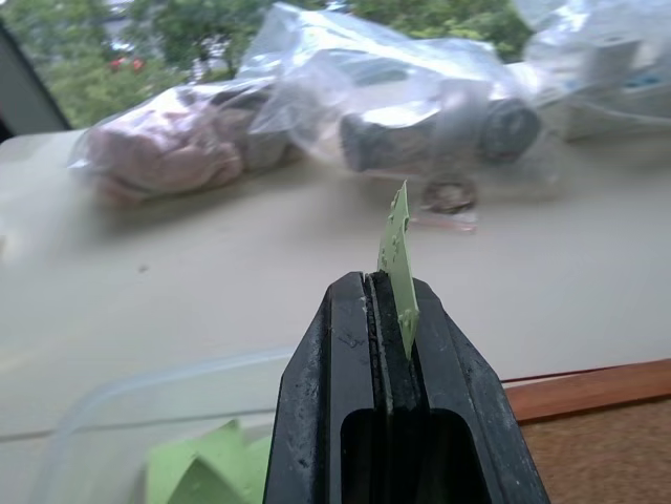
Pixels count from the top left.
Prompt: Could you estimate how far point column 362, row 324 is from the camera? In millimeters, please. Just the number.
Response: 71

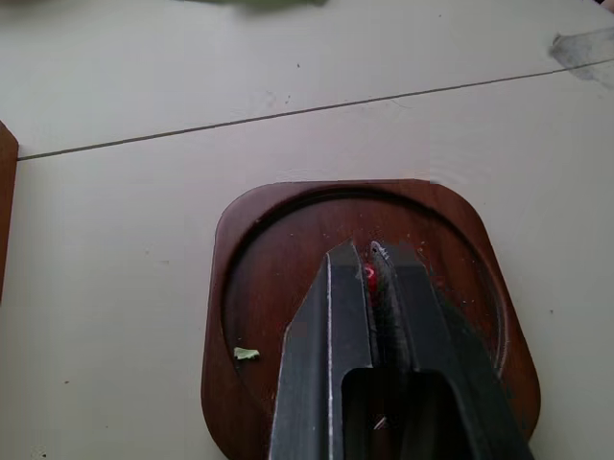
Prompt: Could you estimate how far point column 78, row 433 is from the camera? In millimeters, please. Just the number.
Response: 120

